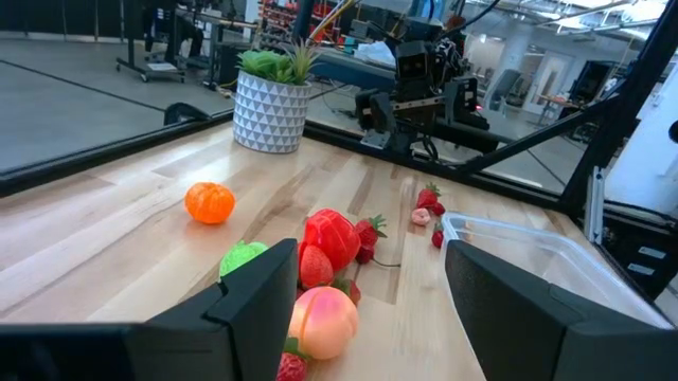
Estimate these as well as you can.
If a detector's box slid from the small red strawberry at x=368, y=255 onto the orange ball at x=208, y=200 by mistake, did it slide right or left? -> Left.
Counting sideways only, which of the orange ball or the small red strawberry at x=368, y=255 sits farther from the left side of the frame? -> The small red strawberry.
